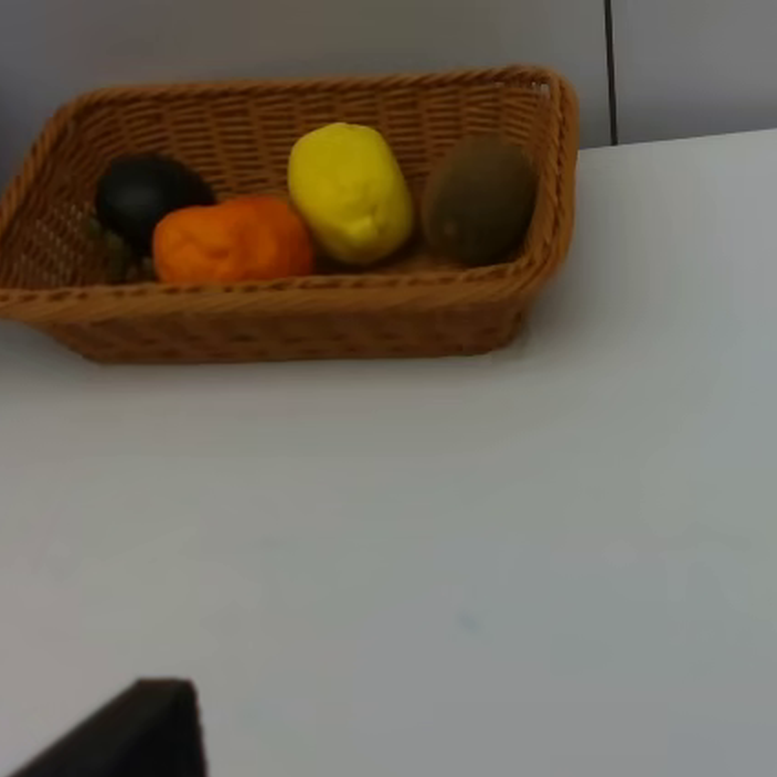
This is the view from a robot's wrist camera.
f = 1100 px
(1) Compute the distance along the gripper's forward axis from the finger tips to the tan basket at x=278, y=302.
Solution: 14.8 in
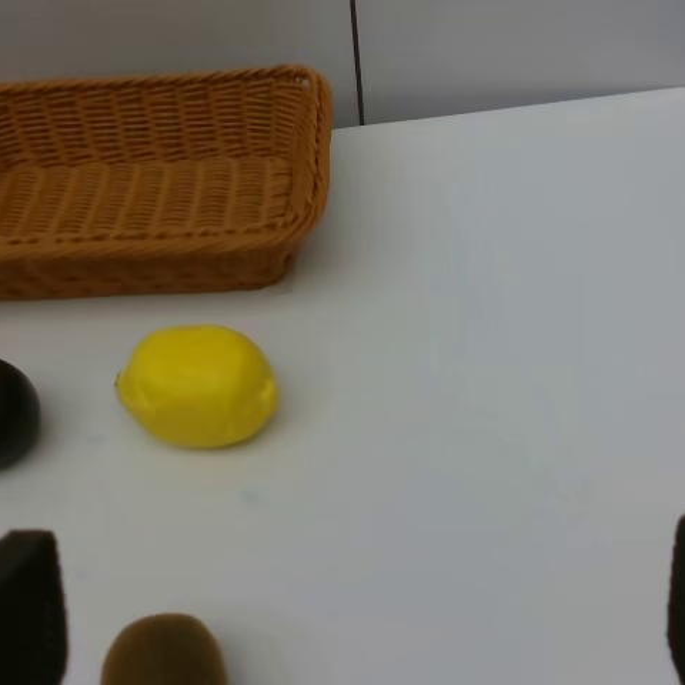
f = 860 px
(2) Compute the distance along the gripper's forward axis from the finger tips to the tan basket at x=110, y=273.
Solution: 15.9 in
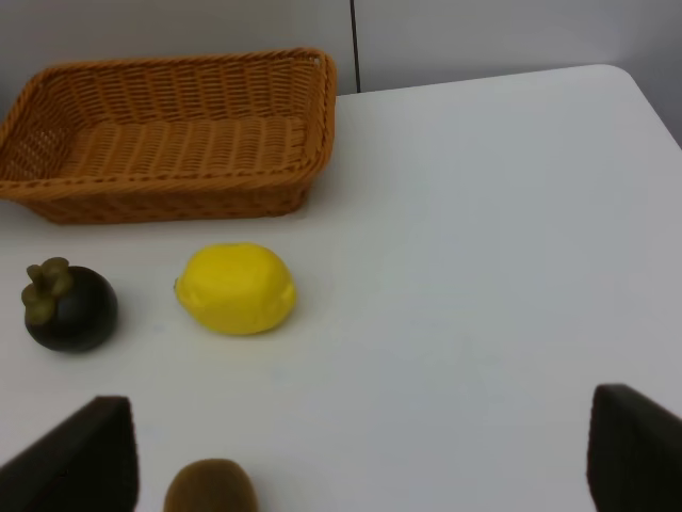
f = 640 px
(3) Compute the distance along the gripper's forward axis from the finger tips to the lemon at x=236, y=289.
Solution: 11.6 in
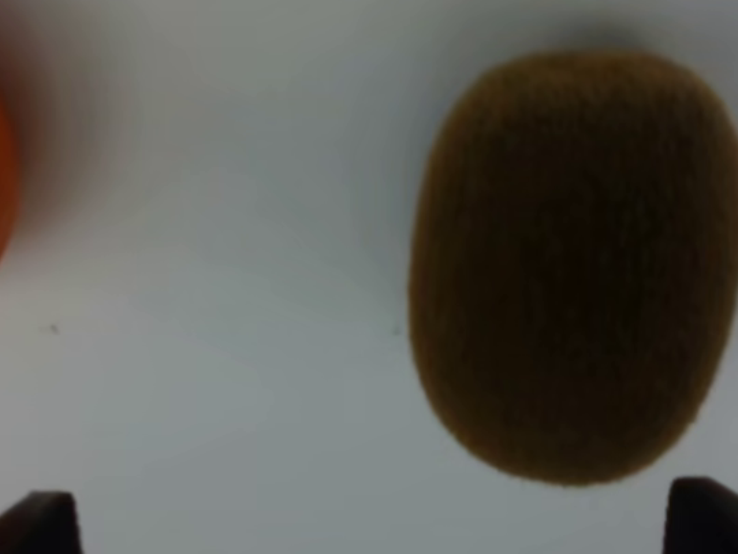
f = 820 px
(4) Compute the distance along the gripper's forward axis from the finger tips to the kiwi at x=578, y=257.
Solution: 1.1 in
